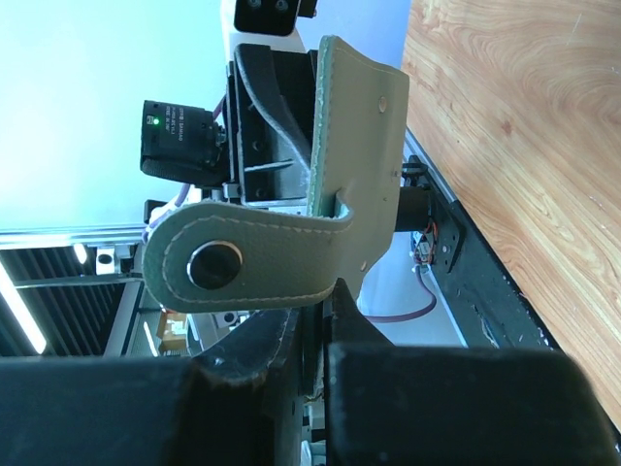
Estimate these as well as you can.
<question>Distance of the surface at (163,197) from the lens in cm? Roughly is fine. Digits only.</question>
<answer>86</answer>
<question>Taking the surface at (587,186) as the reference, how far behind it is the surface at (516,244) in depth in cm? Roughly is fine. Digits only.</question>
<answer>9</answer>
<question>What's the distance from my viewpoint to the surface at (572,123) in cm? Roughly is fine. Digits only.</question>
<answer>30</answer>
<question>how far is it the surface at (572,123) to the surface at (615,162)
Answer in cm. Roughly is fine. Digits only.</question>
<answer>5</answer>
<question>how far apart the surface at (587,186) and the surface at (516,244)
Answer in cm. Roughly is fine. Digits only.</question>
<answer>10</answer>
